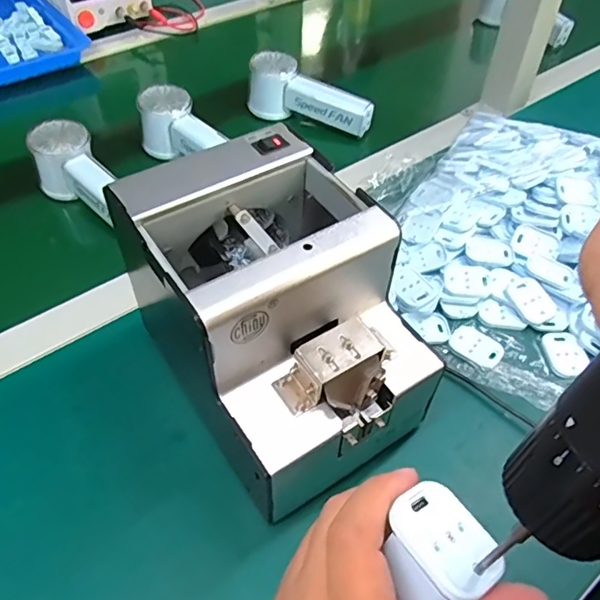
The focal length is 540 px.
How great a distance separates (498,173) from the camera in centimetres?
51.5

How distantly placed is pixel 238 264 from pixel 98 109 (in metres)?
0.64

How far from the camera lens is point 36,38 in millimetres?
775

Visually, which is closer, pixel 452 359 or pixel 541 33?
pixel 452 359

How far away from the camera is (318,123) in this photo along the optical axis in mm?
637

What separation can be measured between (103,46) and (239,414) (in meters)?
0.69

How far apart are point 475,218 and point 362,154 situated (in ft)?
0.66

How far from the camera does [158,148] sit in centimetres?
59.5

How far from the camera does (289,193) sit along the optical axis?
0.36 m

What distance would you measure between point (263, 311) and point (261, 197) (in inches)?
4.03

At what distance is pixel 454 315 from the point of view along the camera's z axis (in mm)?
443

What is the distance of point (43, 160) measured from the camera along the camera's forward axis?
1.700 ft

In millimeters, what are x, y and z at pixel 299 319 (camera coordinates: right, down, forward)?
(0, 12, 328)

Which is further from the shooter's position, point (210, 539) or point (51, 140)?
point (51, 140)

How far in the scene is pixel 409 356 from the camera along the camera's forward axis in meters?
0.32

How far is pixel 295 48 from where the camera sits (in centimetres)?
103.2

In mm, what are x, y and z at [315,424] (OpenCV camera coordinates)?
(8, 67, 293)

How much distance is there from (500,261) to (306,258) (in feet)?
0.81

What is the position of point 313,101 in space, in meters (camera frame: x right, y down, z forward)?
(0.016, -0.228, 0.625)

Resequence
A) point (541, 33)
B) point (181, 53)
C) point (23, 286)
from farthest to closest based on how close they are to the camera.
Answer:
point (181, 53), point (23, 286), point (541, 33)

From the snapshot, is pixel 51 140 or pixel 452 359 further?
pixel 51 140

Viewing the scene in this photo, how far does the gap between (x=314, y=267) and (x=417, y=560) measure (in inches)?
5.76

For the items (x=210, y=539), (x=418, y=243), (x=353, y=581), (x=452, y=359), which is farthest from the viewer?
(x=418, y=243)
